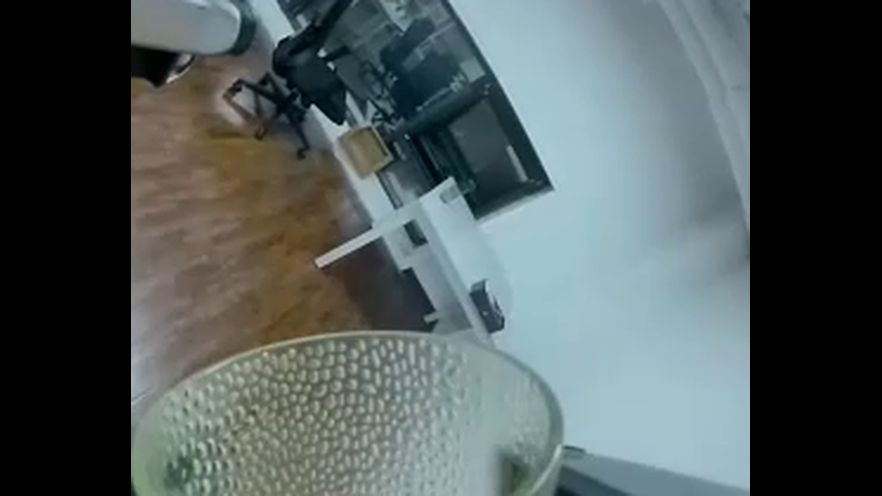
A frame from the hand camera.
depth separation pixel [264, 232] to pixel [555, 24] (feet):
1.6
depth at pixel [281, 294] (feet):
4.9
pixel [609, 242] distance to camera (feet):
7.4
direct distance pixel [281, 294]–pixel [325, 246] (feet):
1.7
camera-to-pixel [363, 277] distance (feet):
7.0
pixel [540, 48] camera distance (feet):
6.9
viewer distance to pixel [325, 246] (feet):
6.4
